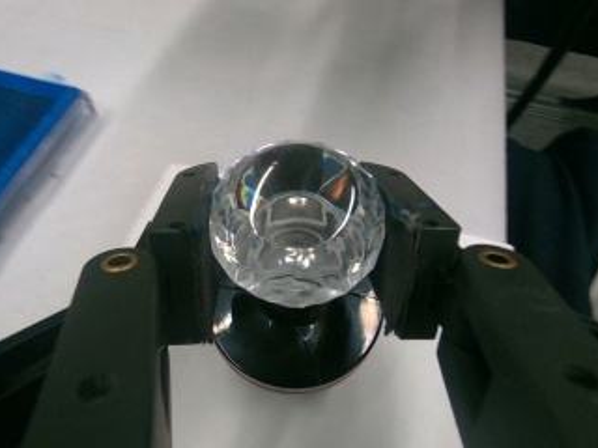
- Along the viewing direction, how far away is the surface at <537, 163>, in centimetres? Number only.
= 30.9
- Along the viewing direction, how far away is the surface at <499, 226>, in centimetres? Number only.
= 17.6
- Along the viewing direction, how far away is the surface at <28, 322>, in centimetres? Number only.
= 13.7
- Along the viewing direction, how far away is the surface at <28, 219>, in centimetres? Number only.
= 15.7
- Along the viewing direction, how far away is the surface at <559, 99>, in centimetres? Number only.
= 121.0
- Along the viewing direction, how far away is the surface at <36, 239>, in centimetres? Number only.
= 15.3
